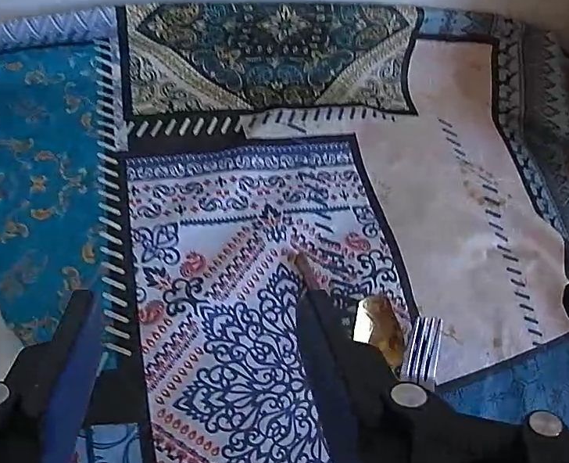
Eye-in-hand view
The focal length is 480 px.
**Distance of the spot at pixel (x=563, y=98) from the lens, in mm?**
394 mm.

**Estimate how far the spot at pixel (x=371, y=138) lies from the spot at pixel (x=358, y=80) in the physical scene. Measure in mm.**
68 mm.

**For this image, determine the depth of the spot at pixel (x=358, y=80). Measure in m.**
0.394 m.

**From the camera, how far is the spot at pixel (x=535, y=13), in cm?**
38.5 cm.

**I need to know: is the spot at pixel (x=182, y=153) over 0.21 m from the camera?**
Yes.

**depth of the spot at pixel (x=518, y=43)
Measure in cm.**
39.9 cm.

